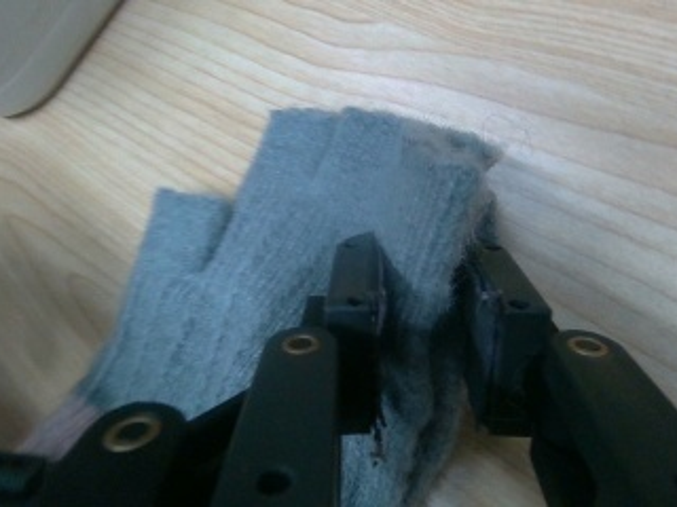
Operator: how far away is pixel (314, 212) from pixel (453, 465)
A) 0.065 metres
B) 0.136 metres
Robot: A
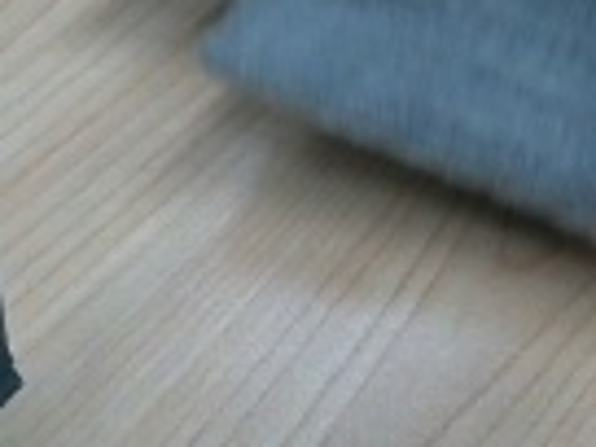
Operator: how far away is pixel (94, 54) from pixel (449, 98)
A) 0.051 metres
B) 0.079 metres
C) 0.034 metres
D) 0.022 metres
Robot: B
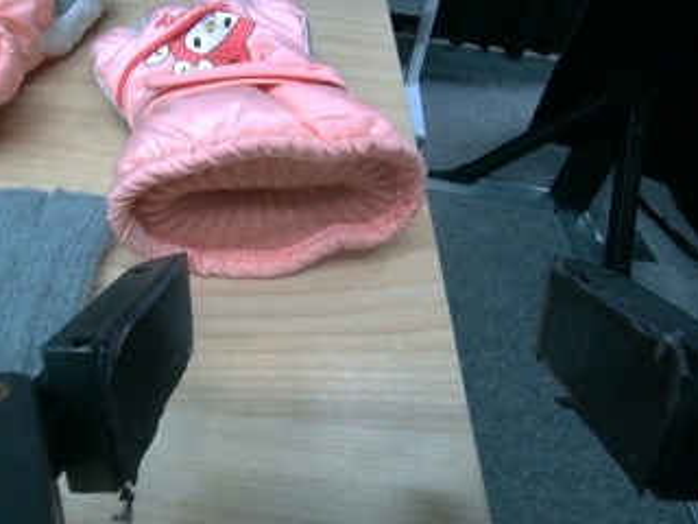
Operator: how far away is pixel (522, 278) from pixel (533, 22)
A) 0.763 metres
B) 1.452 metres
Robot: B
